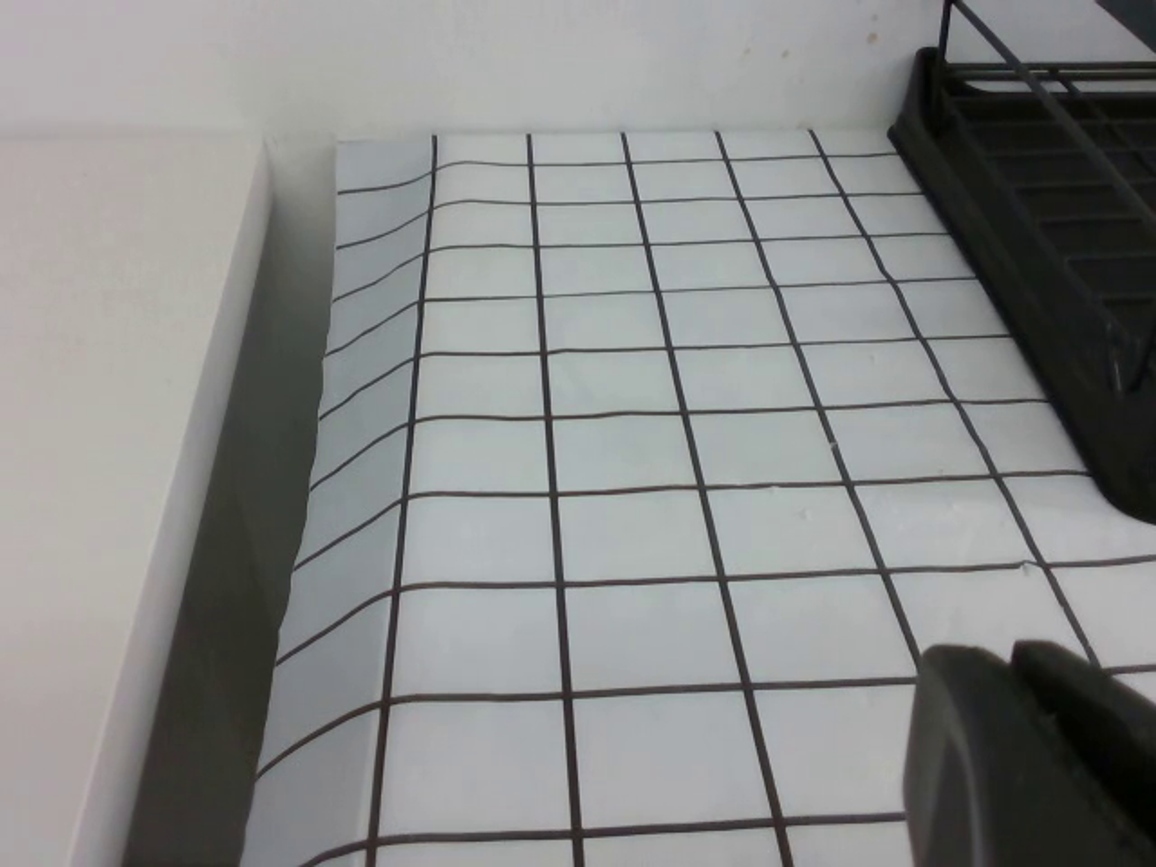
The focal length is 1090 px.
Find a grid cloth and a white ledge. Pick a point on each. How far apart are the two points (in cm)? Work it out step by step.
Grid cloth: pixel (633, 506), depth ≈ 37.1 cm
White ledge: pixel (109, 454), depth ≈ 37.1 cm
Offset in the image plane ≈ 17.7 cm
Depth offset = 37.1 − 37.1 = 0.0 cm
Distance = √(offset in the image plane² + depth offset²) = √(17.7² + 0.0²) = 17.7 cm
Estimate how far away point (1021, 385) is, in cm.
43.1
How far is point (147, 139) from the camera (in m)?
0.542
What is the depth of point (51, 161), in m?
0.523
